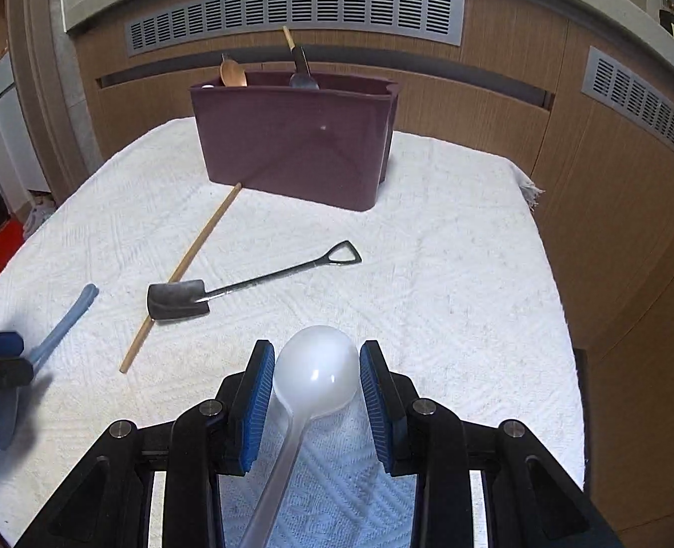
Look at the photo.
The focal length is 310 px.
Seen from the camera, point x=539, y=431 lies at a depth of 0.135m.
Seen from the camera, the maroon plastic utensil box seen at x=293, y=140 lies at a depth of 0.234m.
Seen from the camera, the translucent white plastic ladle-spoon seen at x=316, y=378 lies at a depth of 0.120m.
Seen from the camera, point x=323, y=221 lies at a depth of 0.255m.
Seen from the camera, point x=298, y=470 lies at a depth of 0.125m.
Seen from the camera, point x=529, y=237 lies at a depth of 0.257m.
